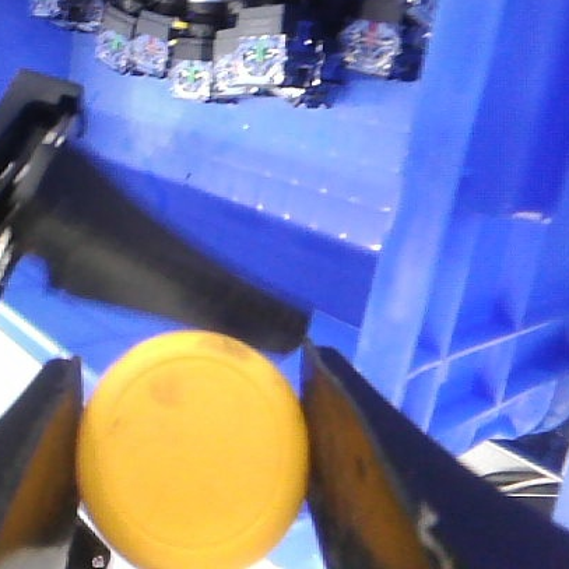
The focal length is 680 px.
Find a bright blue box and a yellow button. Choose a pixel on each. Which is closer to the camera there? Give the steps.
Bright blue box: pixel (463, 248), depth: about 17.0 cm
Yellow button: pixel (193, 445), depth: about 9.5 cm
Compare the depths: 9.5 < 17.0
Answer: yellow button
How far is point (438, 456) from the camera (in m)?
0.076
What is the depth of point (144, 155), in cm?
49.7
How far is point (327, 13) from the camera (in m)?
0.339
